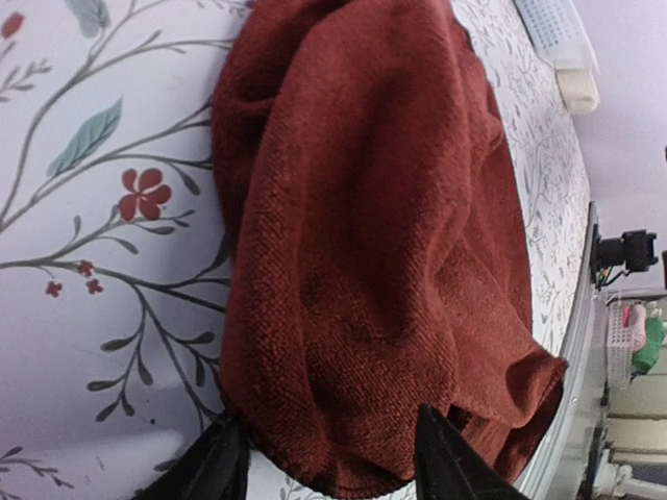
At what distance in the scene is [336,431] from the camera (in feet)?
0.31

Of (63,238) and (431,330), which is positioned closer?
(63,238)

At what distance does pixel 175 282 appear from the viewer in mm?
90

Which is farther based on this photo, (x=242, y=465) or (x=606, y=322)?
(x=606, y=322)

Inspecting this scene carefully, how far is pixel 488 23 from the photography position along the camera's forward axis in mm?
321

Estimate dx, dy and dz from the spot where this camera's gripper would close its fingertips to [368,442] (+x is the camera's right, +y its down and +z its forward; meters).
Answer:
(0.011, 0.009, 0.004)

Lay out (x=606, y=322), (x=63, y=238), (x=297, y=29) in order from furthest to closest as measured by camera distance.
(x=606, y=322)
(x=297, y=29)
(x=63, y=238)

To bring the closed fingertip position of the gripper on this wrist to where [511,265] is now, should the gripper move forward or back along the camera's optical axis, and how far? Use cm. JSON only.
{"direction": "forward", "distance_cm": 12.5}

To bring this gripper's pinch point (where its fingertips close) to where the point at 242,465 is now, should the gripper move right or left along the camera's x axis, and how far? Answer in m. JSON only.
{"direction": "left", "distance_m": 0.023}

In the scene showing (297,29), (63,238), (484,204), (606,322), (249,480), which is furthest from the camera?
(606,322)

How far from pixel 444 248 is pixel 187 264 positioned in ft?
0.25

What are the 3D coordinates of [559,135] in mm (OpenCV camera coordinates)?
(380, -181, 488)

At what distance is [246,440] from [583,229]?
0.68 meters

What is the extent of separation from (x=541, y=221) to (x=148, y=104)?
361mm

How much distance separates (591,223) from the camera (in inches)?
24.47

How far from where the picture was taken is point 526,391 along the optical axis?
0.613 ft

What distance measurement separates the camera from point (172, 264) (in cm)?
9.0

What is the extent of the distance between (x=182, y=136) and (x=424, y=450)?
0.352 ft

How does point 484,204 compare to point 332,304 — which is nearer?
point 332,304

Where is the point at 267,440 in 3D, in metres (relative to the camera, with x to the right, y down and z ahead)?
(-0.015, 0.048, 0.077)

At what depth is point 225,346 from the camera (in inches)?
3.13

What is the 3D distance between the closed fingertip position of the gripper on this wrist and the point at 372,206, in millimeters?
63

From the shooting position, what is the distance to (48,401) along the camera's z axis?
0.205 ft

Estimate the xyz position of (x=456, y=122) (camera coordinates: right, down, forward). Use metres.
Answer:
(0.037, -0.036, 0.095)

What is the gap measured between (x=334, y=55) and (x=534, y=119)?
1.267 ft

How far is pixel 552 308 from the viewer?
1.088 ft

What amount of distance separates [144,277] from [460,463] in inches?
3.46
